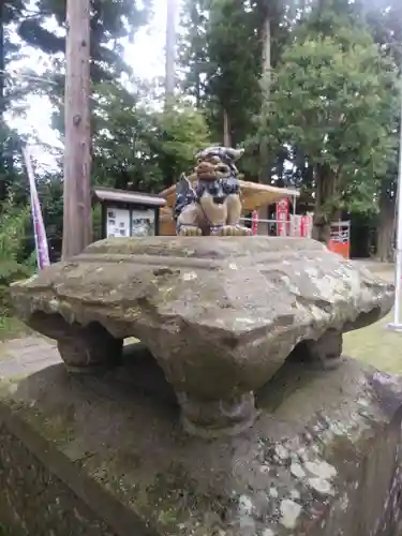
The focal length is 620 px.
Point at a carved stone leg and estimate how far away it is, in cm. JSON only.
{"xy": [217, 415], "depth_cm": 138.9}
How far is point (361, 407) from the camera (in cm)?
167.5
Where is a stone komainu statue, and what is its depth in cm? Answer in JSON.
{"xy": [210, 195], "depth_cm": 173.9}
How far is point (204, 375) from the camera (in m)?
1.270
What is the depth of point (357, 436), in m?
1.563
